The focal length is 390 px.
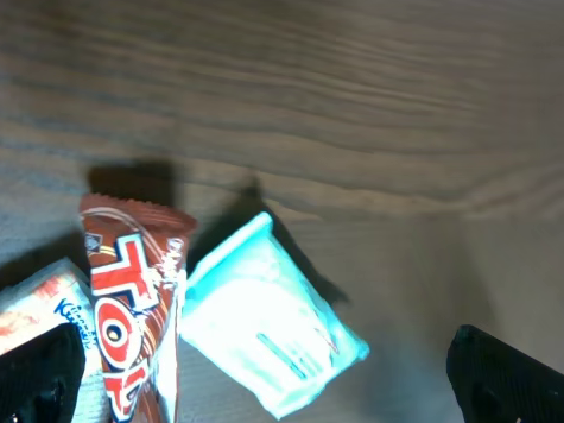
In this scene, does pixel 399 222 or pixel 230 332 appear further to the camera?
pixel 399 222

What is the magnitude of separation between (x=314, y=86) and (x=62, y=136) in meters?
0.141

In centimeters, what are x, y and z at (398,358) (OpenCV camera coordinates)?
(9.6, 12.2, 32.5)

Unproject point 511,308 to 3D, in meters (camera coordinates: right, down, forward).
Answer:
(0.225, 0.095, 0.389)

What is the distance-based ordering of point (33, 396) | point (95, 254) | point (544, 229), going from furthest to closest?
point (544, 229)
point (95, 254)
point (33, 396)

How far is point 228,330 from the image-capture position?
21.3 centimetres

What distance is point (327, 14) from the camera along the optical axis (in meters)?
0.227

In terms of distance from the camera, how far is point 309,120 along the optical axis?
0.775ft

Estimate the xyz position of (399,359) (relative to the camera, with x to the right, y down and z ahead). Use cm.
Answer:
(9.8, 12.3, 32.6)

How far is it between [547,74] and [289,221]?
0.269 metres

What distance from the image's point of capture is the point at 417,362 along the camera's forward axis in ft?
1.111

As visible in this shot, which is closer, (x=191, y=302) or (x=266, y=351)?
(x=191, y=302)

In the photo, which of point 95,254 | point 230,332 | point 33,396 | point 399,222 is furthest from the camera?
point 399,222

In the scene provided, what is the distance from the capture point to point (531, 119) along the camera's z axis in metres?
0.339

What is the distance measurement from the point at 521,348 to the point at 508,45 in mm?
305

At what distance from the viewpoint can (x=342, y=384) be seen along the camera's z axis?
30.0 centimetres

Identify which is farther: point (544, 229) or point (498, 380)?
point (544, 229)

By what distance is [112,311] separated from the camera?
6.52 inches

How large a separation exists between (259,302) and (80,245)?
0.098 m

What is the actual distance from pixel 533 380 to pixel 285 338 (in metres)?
0.167

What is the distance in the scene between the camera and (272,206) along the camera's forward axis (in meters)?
0.237

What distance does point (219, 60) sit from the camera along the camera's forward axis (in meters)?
0.202

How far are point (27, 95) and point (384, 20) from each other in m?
0.208
